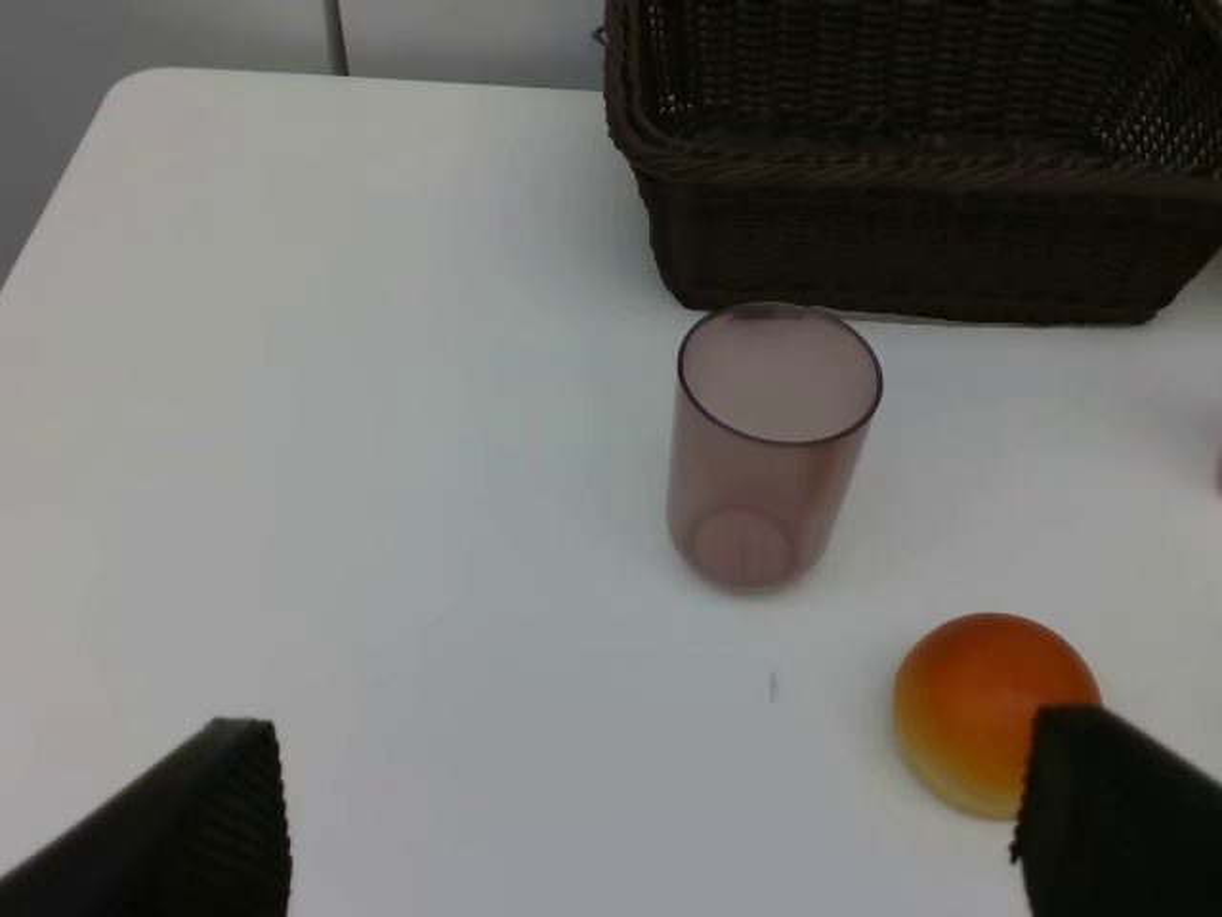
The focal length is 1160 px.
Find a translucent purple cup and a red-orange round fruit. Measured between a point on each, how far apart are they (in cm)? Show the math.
Translucent purple cup: pixel (774, 446), depth ~ 37.9 cm
Red-orange round fruit: pixel (993, 709), depth ~ 38.2 cm
Difference across the image ~ 11.2 cm
Depth difference = 38.2 - 37.9 = 0.3 cm
Total distance = sqrt(difference across the image**2 + depth difference**2) = sqrt(11.2**2 + 0.3**2) = 11.2 cm
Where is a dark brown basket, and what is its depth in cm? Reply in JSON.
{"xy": [917, 230], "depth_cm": 49.8}
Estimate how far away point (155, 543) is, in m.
0.462
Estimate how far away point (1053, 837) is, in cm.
10.2
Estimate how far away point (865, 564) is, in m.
0.471
